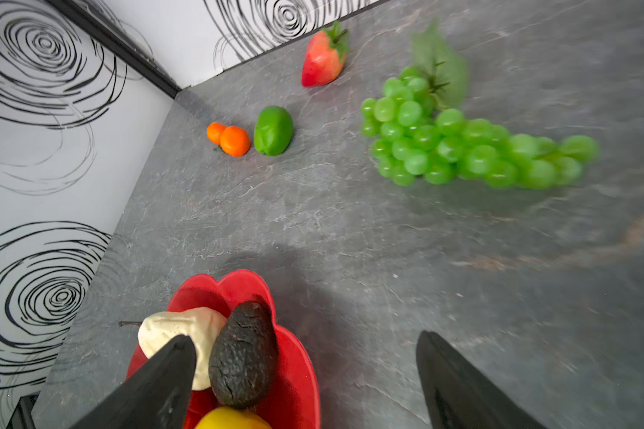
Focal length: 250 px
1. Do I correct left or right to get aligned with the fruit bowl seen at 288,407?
Left
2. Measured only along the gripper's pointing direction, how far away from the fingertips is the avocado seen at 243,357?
About 2.7in
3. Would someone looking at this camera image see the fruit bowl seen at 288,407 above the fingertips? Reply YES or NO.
NO
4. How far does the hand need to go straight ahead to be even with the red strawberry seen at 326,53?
About 11.7in
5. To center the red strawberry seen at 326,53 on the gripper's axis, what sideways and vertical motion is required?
1.2in to the right; 3.9in up
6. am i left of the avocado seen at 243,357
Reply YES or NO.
NO
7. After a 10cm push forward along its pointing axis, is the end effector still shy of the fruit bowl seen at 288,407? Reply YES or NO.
NO
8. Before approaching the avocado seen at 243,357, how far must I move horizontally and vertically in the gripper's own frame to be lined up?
1.9in to the left; 4.3in down
